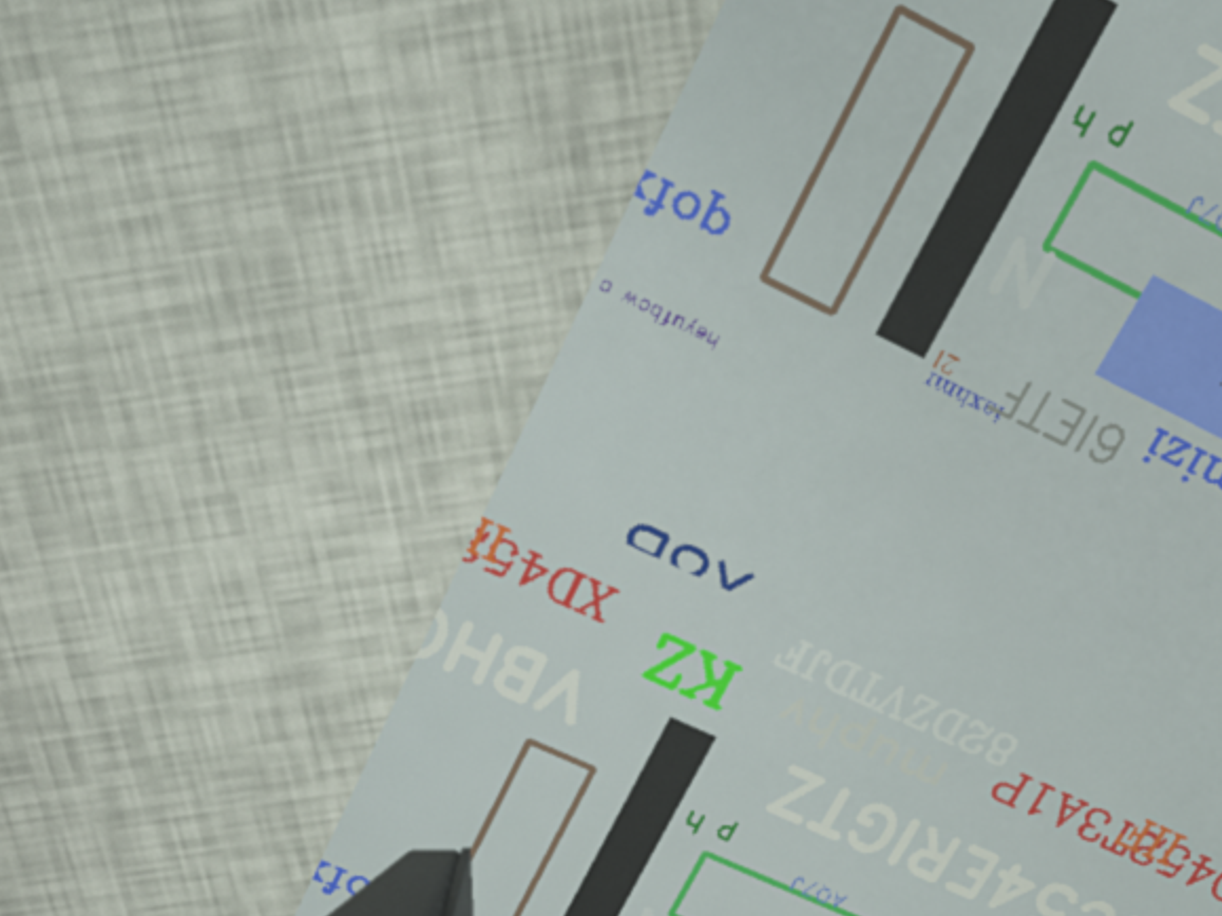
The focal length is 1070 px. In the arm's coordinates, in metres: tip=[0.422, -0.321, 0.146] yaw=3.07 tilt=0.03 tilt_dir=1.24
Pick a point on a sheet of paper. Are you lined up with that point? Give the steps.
Sheet of paper: pixel (1014, 482)
Spot straight below the gripper: (811, 663)
Error right in the picture: about 0.033 m
Error up in the picture: about 0.032 m
Picture right, in the arm's axes = (cos(yaw), sin(yaw)) = (cos(3.07), sin(3.07)) = (-0.997, 0.072)
Picture up, in the arm's axes = (-sin(yaw), cos(yaw)) = (-0.072, -0.997)
Move = error right * picture right + error up * picture up = 0.033 * (-0.997, 0.072) + 0.032 * (-0.072, -0.997) = (-0.035, -0.030) m
Target = tip + move = (0.422, -0.321) + (-0.035, -0.030) = (0.387, -0.351) m
Distance to move = sqrt((-0.035)^2 + (-0.030)^2) = 0.046 m
Lined up (within 0.02 m)? 0.046 >= 0.02, so no
